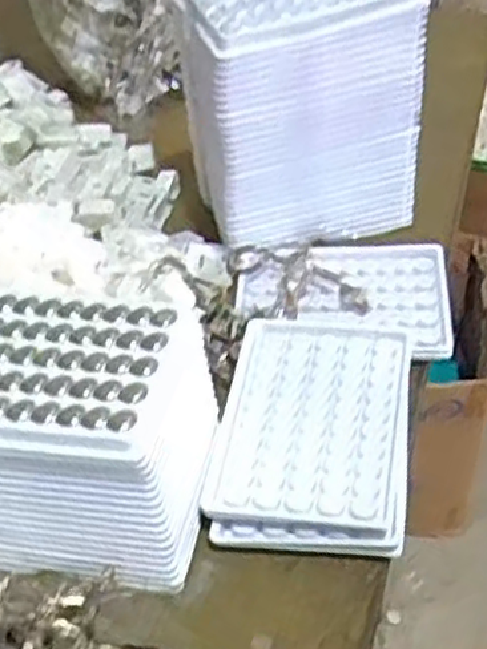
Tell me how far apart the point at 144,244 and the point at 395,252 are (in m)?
0.163

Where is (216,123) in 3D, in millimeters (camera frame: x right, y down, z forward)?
(-16, -117, 530)

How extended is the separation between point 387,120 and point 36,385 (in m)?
0.286

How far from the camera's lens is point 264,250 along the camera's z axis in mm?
581

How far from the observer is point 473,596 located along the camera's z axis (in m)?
1.196

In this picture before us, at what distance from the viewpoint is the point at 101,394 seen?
0.391 metres

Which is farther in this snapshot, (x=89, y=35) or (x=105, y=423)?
(x=89, y=35)

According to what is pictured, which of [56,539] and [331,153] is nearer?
[56,539]

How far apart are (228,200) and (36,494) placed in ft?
0.789

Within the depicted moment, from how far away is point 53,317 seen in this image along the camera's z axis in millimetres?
431

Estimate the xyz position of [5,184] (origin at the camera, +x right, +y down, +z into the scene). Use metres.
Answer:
(-0.164, -0.096, 0.632)

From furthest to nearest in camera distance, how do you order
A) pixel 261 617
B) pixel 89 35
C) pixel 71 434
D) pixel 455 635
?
1. pixel 455 635
2. pixel 89 35
3. pixel 261 617
4. pixel 71 434

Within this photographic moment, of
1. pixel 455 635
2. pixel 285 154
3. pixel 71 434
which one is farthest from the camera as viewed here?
pixel 455 635

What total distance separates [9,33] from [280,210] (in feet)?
1.479

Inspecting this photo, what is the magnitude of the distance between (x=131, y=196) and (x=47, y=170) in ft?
0.209

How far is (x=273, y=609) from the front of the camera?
1.369ft

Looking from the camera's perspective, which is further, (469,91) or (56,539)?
(469,91)

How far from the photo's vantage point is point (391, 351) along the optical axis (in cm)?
49.0

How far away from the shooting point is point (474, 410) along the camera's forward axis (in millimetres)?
1035

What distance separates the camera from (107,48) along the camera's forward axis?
73.4cm

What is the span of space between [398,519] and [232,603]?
0.090 meters

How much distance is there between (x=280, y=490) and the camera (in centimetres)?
44.3

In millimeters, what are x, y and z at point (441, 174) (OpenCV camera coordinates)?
(165, -124, 749)
